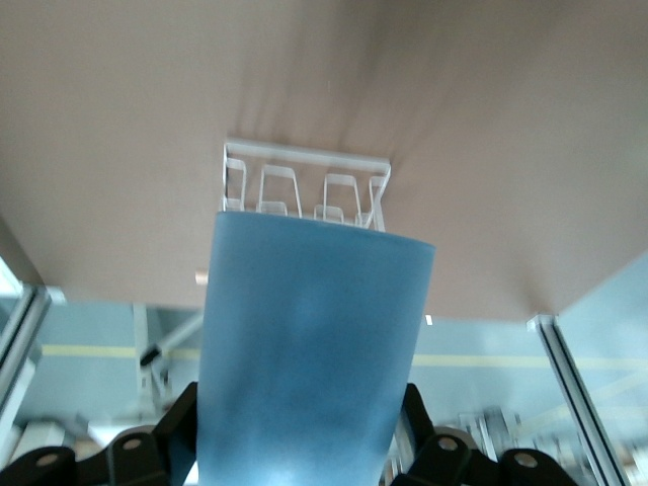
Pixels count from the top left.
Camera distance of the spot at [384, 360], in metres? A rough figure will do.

The spot at [384, 360] sits about 0.11 metres away.

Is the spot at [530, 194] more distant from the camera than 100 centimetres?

Nope

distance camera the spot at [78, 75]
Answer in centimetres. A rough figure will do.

Roughly 42 centimetres.

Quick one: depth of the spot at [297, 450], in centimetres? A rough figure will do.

It's roughly 10 centimetres from the lens.

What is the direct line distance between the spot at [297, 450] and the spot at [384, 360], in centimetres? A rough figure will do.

Looks like 3 centimetres.

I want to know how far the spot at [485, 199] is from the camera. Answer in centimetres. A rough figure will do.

The depth is 62 centimetres.

